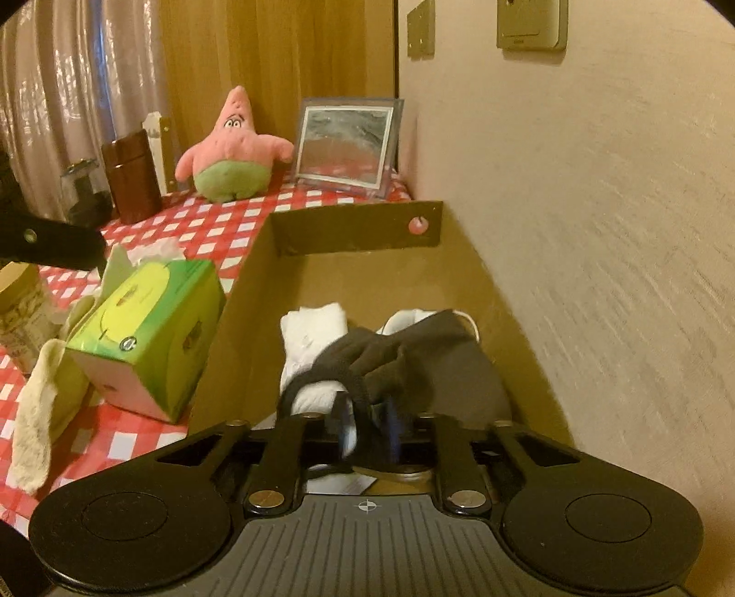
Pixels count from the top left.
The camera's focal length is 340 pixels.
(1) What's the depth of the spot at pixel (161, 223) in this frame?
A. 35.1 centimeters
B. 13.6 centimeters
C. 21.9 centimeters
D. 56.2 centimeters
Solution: D
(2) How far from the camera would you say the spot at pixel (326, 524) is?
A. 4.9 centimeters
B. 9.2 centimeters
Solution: A
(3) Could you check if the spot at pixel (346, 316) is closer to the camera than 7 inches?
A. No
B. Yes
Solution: A
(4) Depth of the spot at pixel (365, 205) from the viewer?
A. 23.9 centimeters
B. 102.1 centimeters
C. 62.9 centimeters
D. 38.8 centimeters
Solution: D
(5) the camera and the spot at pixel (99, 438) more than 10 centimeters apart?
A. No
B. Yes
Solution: B
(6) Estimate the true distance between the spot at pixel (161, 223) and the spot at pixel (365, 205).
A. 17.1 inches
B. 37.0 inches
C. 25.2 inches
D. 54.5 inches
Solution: A
